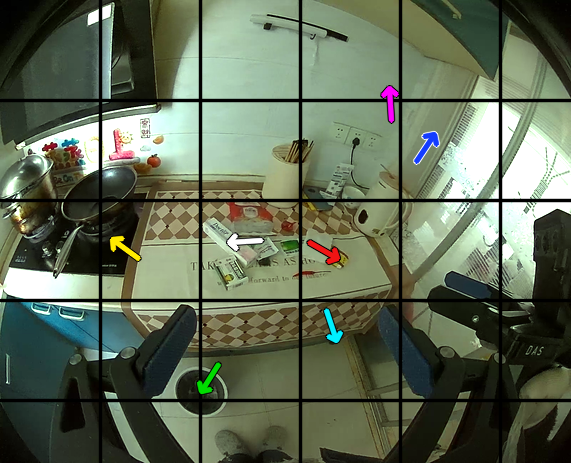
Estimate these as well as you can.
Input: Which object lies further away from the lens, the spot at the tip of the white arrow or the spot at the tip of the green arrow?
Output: spot at the tip of the green arrow
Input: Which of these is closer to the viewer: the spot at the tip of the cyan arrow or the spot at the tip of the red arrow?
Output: spot at the tip of the red arrow
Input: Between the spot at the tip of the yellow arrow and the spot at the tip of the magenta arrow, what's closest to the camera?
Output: spot at the tip of the yellow arrow
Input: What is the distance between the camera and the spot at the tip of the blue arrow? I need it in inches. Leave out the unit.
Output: 25.9
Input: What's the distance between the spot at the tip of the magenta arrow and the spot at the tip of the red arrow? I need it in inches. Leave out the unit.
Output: 28.9
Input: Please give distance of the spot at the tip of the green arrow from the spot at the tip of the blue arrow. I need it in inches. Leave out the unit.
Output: 62.1
